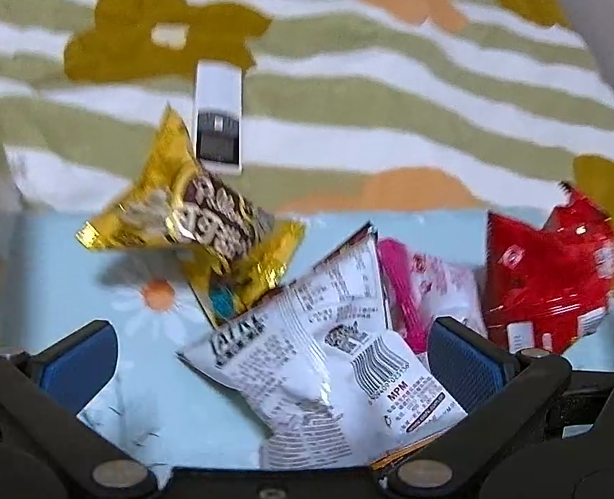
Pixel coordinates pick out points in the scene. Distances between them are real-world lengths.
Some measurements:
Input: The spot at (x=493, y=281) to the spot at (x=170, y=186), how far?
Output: approx. 0.182 m
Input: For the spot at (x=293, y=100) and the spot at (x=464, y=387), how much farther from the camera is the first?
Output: approx. 0.487 m
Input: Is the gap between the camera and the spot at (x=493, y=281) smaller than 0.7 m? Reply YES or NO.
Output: YES
